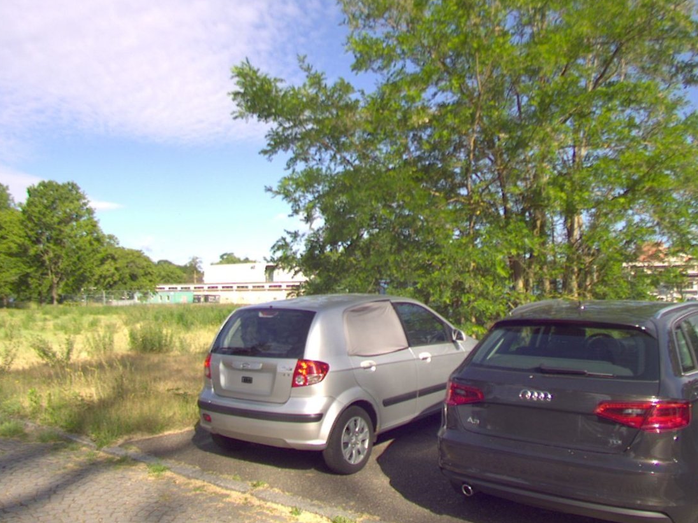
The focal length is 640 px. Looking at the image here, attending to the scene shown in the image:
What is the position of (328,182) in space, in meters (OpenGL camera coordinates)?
(-0.29, 1.05, -8.86)

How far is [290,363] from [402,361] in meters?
1.23

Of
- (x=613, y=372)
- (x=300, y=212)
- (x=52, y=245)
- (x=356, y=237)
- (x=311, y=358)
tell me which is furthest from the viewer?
(x=52, y=245)

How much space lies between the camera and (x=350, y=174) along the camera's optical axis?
30.3 ft

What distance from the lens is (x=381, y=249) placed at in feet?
35.8

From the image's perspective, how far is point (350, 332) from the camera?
18.0 ft

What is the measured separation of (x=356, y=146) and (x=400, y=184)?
966 millimetres

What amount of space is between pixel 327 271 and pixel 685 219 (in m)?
5.83

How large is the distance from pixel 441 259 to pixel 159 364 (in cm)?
638

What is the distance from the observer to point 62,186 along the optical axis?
186ft

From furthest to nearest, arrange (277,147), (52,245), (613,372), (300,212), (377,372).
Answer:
(52,245), (300,212), (277,147), (377,372), (613,372)

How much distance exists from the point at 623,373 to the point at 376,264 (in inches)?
277

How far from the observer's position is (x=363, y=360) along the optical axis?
5.42 metres

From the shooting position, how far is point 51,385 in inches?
414

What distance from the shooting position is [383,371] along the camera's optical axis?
18.4 feet

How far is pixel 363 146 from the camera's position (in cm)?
986

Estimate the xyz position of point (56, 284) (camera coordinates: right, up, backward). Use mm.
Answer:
(-26378, -1995, -57396)

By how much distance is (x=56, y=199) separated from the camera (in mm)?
55384

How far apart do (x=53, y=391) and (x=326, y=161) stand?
532 cm

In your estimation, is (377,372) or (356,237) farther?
(356,237)

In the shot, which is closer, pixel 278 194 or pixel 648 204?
pixel 648 204

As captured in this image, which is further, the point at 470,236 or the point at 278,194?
the point at 278,194

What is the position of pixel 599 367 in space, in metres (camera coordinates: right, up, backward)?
(1.45, -0.60, -3.65)
